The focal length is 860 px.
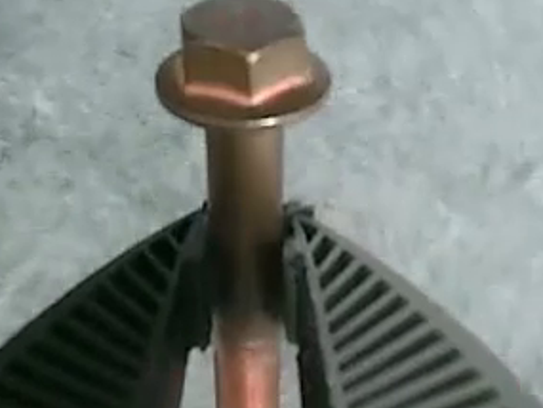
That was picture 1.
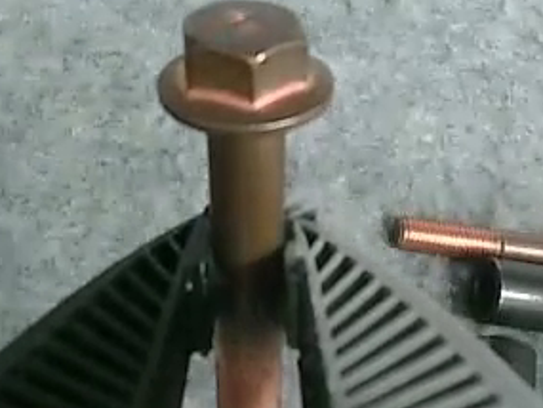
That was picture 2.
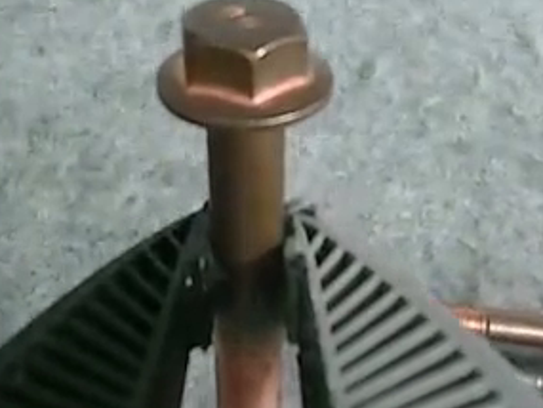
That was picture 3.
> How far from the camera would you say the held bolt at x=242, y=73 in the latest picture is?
Around 10.6 cm.
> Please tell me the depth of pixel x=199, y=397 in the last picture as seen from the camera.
Around 20.9 cm.
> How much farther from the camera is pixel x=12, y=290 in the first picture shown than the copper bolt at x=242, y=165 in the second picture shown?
14.9 cm.
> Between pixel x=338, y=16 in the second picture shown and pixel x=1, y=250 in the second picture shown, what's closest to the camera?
Pixel x=1, y=250 in the second picture shown.
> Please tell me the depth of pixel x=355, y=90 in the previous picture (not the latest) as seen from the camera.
Around 26.6 cm.
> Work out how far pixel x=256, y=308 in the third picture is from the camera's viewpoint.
Around 13.3 cm.
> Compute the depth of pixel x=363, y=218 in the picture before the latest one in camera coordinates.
Around 24.3 cm.
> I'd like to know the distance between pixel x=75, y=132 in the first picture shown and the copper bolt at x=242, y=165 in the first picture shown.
Around 17.7 cm.
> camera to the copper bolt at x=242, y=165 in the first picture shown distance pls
Around 11.8 cm.
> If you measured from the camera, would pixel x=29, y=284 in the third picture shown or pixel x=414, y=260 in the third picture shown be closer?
Pixel x=29, y=284 in the third picture shown.
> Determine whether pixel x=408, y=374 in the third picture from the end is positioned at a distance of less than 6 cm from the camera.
No.
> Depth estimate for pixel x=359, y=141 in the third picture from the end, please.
Around 31.8 cm.
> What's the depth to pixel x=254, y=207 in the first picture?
Around 12.3 cm.
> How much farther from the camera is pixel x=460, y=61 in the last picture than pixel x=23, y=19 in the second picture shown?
6.6 cm.
